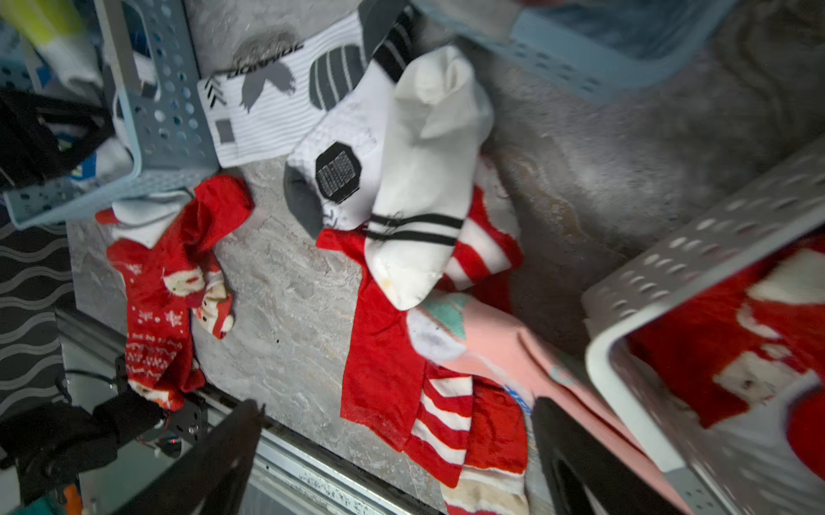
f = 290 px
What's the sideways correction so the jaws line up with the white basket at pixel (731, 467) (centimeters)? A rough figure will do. 22 cm right
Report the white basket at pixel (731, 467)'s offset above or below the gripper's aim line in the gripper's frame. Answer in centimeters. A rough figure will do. 12 cm down
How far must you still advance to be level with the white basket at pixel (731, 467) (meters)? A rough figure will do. 0.05 m
